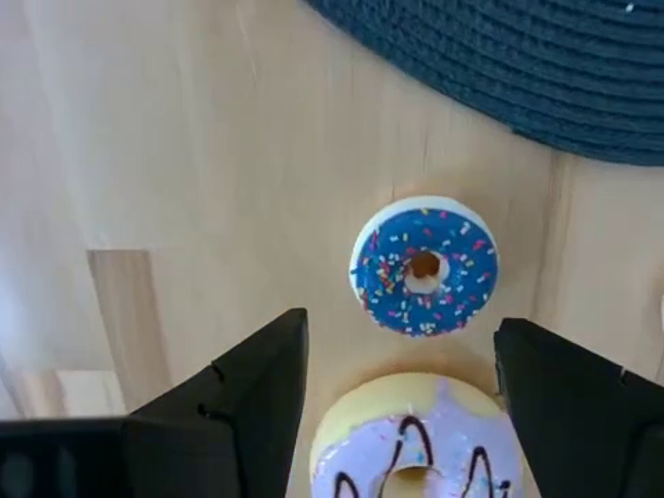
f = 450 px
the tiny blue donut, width 0.047 m
